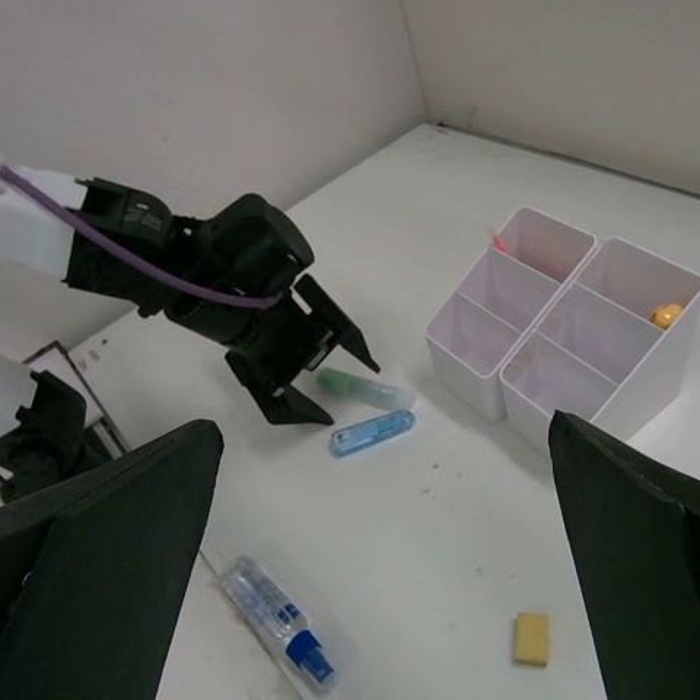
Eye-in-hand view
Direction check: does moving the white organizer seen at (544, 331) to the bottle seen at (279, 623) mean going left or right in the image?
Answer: Left.
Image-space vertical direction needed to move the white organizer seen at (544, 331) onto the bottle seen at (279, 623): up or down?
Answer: Down.
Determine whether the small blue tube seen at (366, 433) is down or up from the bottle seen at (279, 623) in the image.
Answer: Up.
